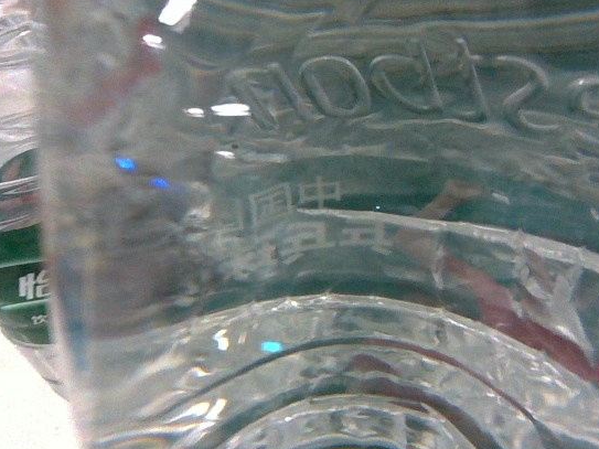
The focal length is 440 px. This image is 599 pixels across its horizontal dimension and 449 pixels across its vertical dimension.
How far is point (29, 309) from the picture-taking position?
0.15 metres

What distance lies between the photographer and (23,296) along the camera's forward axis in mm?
146

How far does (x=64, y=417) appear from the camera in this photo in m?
0.21

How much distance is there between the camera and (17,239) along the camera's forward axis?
5.21 inches

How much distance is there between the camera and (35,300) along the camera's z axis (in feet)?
0.49
